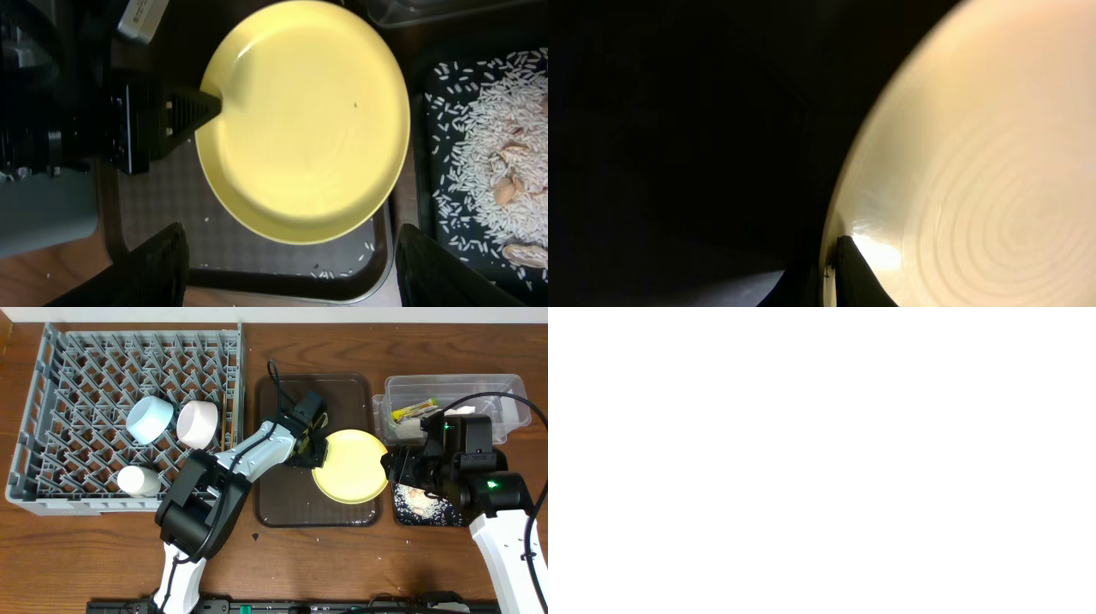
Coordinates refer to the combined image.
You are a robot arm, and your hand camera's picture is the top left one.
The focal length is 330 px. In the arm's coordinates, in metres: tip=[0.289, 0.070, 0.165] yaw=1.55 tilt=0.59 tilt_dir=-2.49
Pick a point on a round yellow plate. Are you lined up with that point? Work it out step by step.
Round yellow plate: pixel (307, 117)
Spot straight below the gripper: (374, 183)
Gap right in the image ≈ -0.053 m
Gap up in the image ≈ 0.050 m
Image right, in the arm's axes = (cos(yaw), sin(yaw)) = (cos(1.55), sin(1.55)) = (0.021, 1.000)
Image up, in the arm's axes = (-sin(yaw), cos(yaw)) = (-1.000, 0.021)
Move = gap right × image right + gap up × image up = -0.053 × (0.021, 1.000) + 0.050 × (-1.000, 0.021) = (-0.051, -0.052) m
New position = tip + move = (0.289, 0.070) + (-0.051, -0.052) = (0.238, 0.018) m
Distance to move = √((-0.051)² + (-0.052)²) = 0.073 m
Lined up (within 0.02 m)? 0.073 ≥ 0.02, so no
